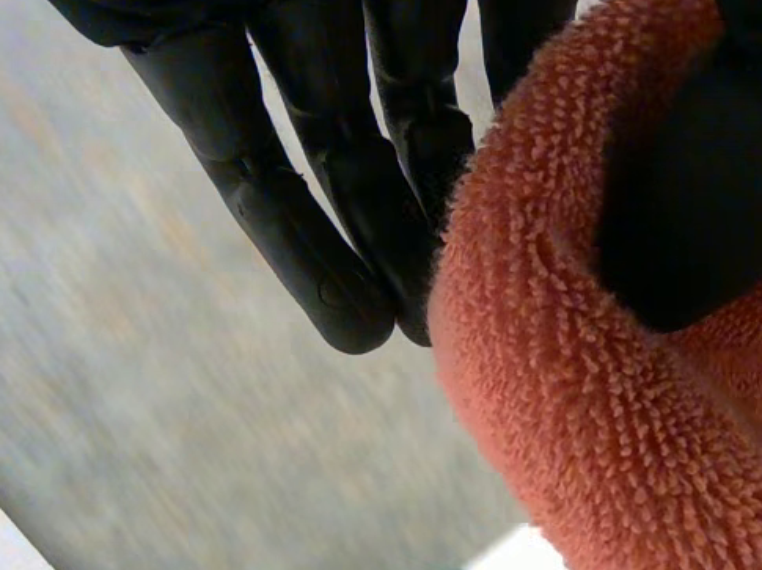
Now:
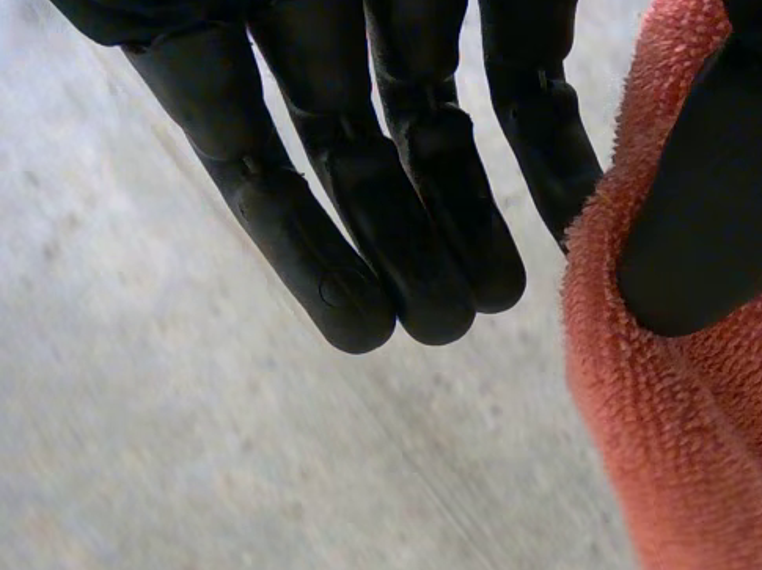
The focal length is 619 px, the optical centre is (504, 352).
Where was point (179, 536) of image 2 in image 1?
hidden
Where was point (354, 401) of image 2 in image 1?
hidden
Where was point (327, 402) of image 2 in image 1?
hidden
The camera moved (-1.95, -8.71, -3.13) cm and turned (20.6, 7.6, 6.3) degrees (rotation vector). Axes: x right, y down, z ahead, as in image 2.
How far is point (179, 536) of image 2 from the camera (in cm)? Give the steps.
In image 1: hidden, so can't triangulate
Depth by eye ≈ 58.5 cm
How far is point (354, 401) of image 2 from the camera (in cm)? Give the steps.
In image 1: hidden, so can't triangulate
Depth by eye ≈ 68.0 cm
